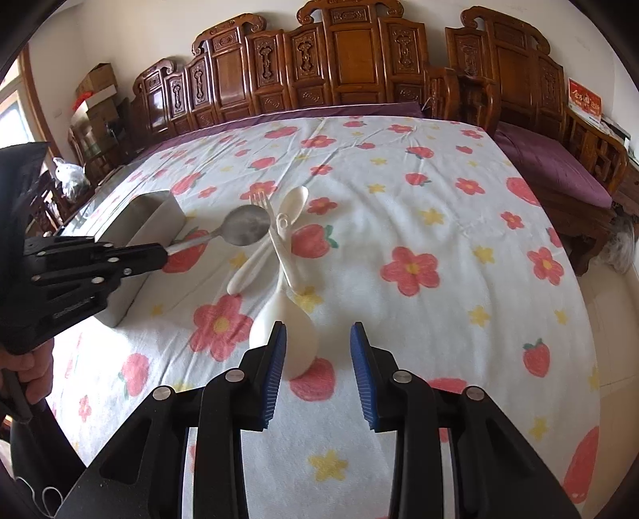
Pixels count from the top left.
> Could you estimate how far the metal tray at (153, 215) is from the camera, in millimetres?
264
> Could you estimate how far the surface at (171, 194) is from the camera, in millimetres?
292
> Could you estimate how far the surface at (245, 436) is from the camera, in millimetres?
143
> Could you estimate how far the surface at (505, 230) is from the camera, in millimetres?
225
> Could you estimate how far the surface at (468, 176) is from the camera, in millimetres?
301
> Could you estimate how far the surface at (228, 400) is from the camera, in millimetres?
65
